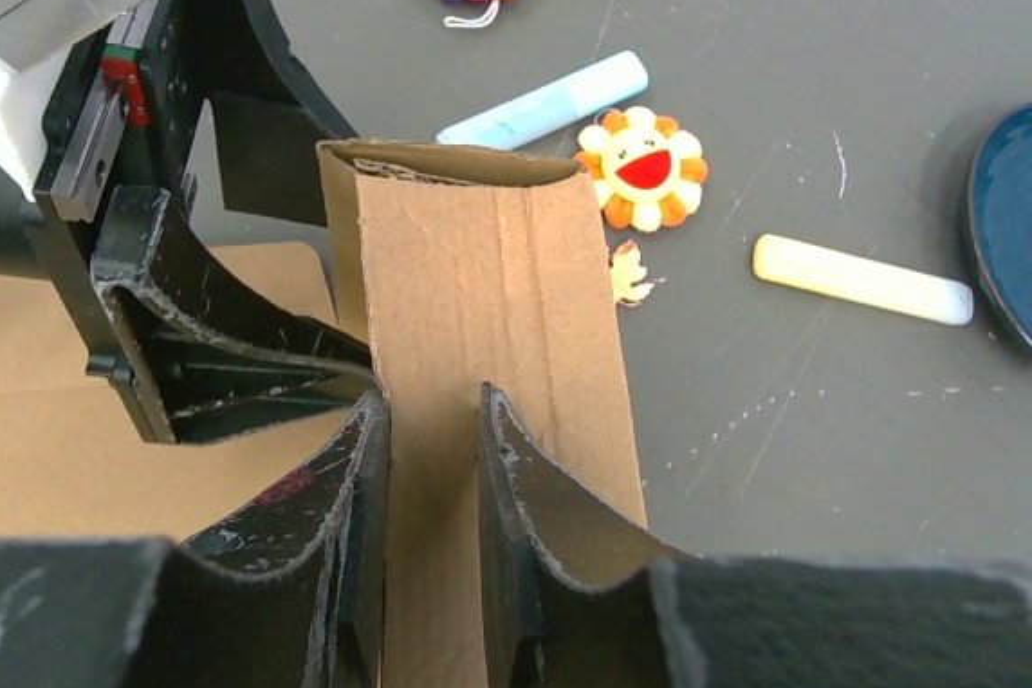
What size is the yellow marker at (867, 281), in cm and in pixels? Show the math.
Physical span: about 12.0 cm
Endpoints: (755, 254), (972, 307)
Span in pixels = sqrt((972 - 755)^2 + (307 - 254)^2) = 223 px
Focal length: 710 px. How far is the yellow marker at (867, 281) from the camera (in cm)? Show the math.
Depth = focal length * physical span / span in pixels = 710 * 12.0 / 223 = 38.2 cm
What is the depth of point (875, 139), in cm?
40.1
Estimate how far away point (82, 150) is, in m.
0.15
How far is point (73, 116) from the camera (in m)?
0.15
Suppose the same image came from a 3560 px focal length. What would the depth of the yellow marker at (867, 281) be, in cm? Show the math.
Depth = focal length * physical span / span in pixels = 3560 * 12.0 / 223 = 191.6 cm
